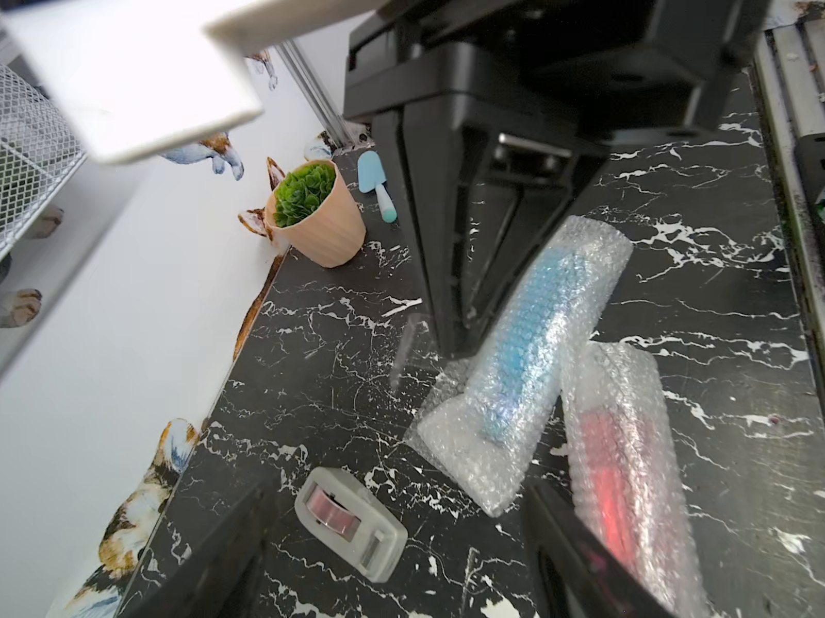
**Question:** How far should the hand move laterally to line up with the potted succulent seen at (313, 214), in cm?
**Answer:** Left: 12.2 cm.

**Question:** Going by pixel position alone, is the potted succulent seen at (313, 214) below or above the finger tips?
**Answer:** Above.

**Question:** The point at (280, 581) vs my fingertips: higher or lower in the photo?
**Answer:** Lower.

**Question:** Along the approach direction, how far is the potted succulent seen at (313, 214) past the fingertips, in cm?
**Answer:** 42.4 cm.

